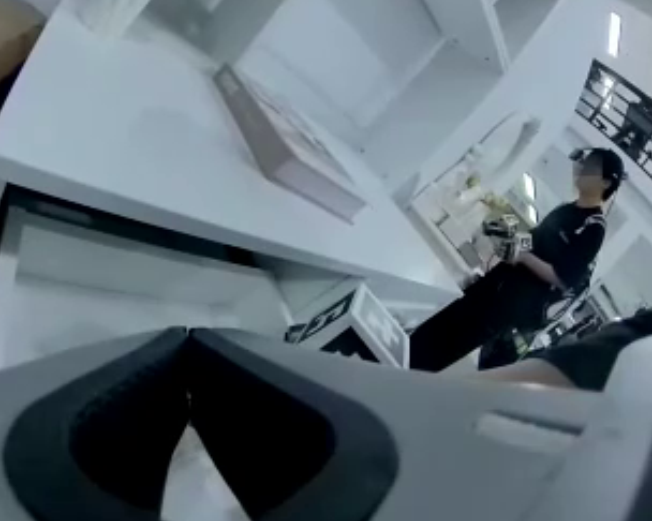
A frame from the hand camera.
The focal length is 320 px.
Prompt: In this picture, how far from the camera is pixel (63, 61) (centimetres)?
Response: about 15.9cm

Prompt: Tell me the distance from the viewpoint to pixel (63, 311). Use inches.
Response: about 10.1in

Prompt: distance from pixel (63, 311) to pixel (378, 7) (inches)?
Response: about 40.3in

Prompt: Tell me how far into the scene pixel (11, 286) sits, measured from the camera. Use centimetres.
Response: about 16.1cm

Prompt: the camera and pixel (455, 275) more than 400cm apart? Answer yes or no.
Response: no

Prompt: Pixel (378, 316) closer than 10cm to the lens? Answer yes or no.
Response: no

